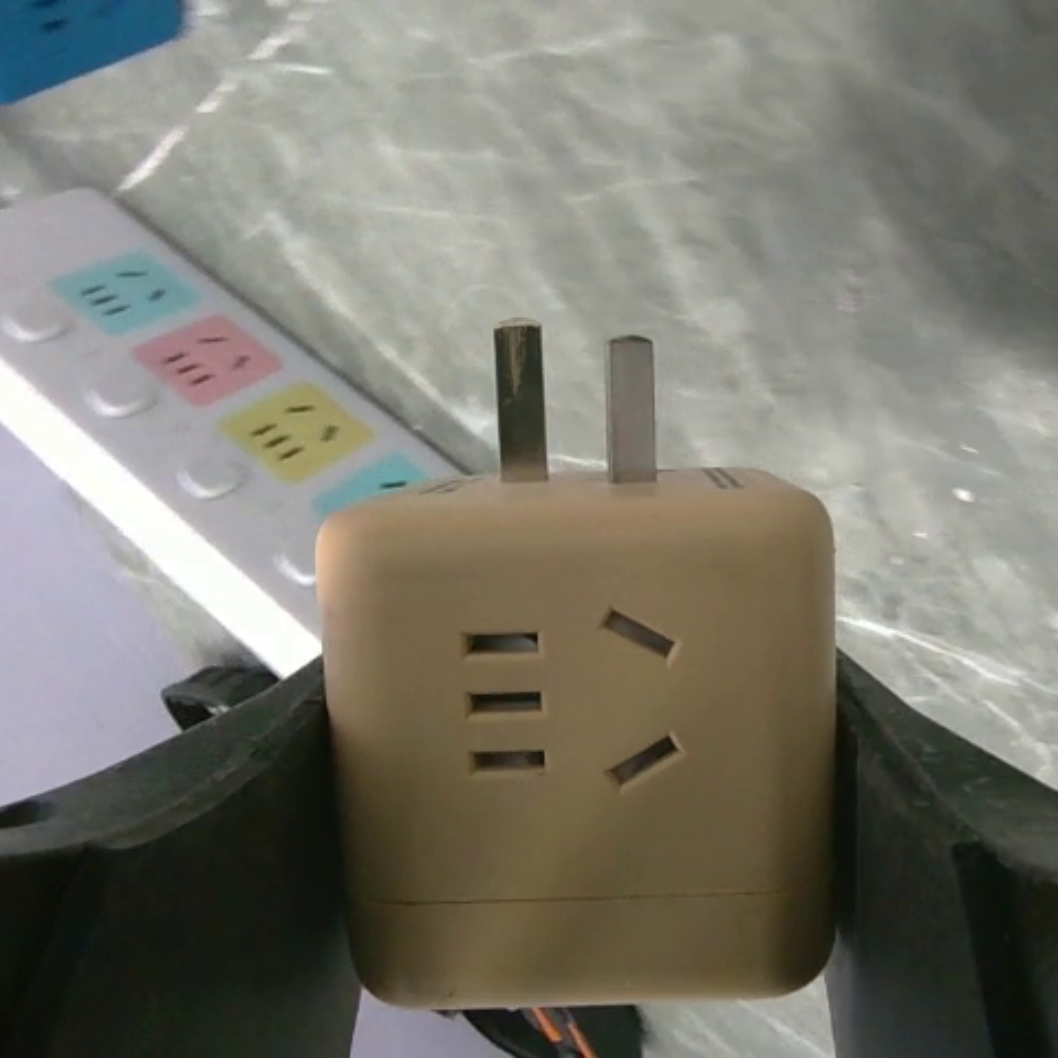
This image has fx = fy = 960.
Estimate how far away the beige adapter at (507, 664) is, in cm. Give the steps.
Real size ≈ 5.4 cm
Edge pixels: (328, 671), (834, 653)
Size in pixels = √((834 − 328)² + (671 − 653)²) = 506 px
Distance from the camera = focal length × real size ÷ size in pixels = 960 × 5.4 ÷ 506 = 10.2 cm
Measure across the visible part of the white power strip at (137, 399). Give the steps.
Real size ≈ 8.3 cm
Edge pixels: (71, 485), (223, 290)
Size in pixels = √((223 − 71)² + (485 − 290)²) = 247 px
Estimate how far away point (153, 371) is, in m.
0.294
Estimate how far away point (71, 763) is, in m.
0.595
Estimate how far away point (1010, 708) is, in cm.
22.0
